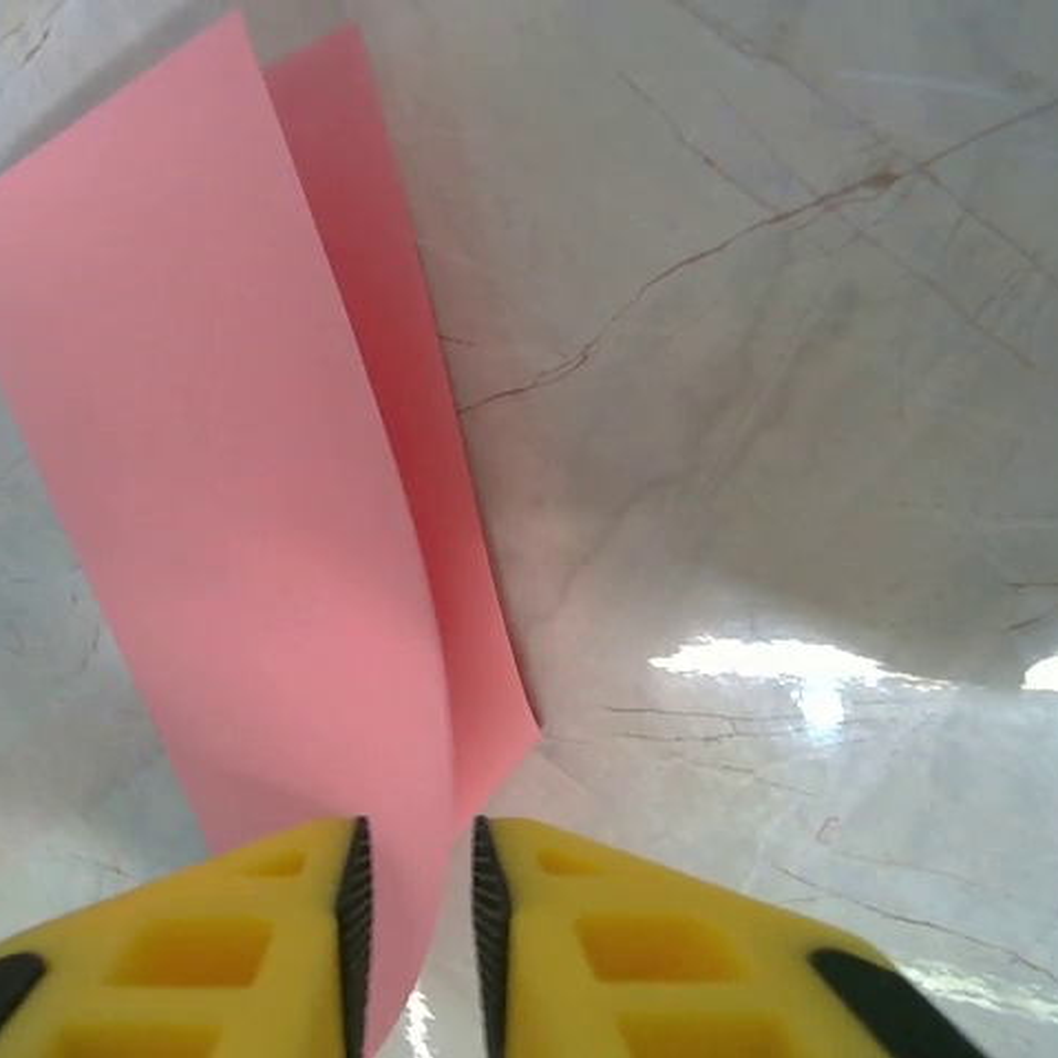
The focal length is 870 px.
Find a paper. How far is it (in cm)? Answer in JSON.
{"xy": [144, 281], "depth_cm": 14.3}
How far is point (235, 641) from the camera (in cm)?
16.7
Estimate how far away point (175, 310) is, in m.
0.142
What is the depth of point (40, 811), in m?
0.252
